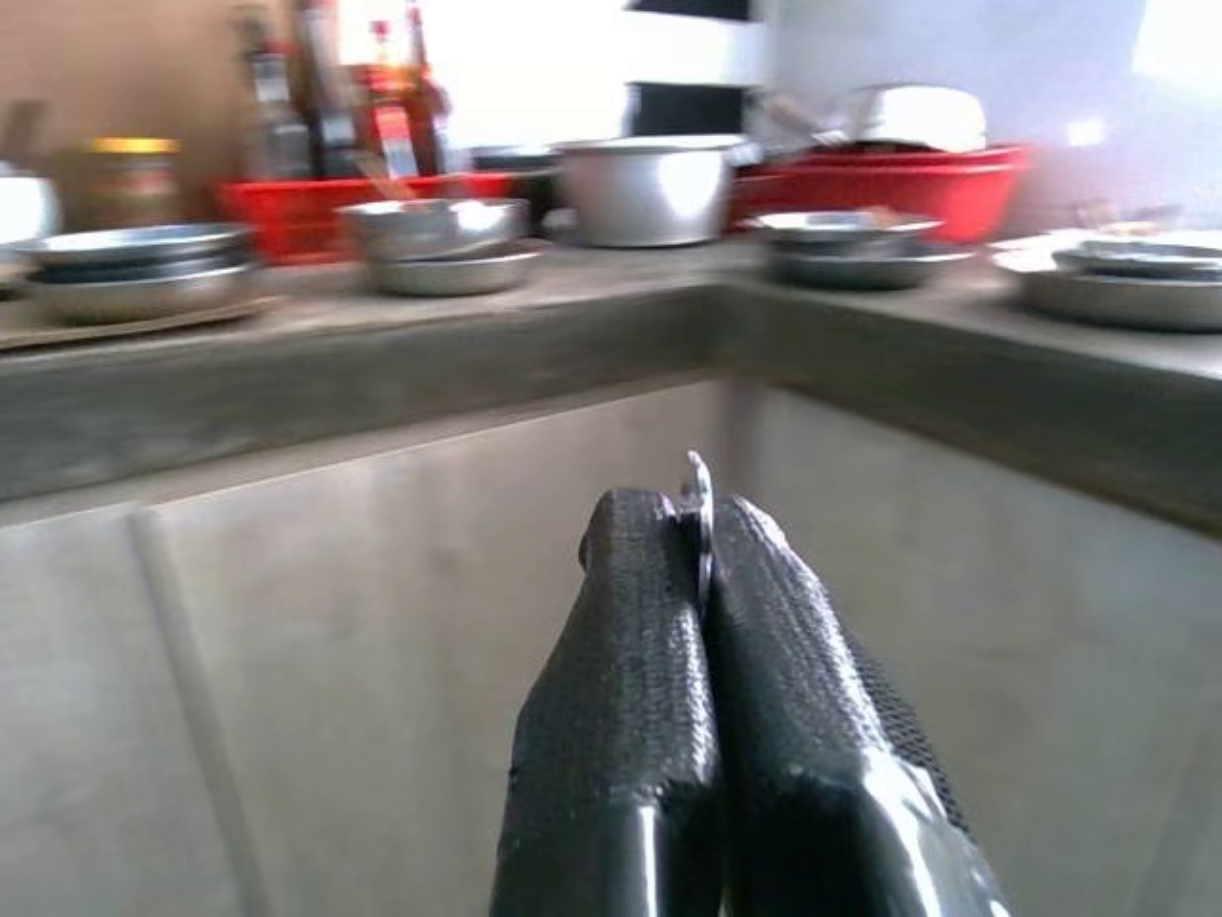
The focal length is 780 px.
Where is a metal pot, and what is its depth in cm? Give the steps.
Position in the image: (642, 191)
Edge pixels: (564, 191), (728, 191)
Size in pixels = 728 - 564 = 164 px
Actual size: about 19.3 cm
Depth = focal length * actual size / size in pixels = 780 * 19.3 / 164 = 91.8 cm
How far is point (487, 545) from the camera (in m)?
0.625
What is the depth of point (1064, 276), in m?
0.511
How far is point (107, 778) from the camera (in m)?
0.521
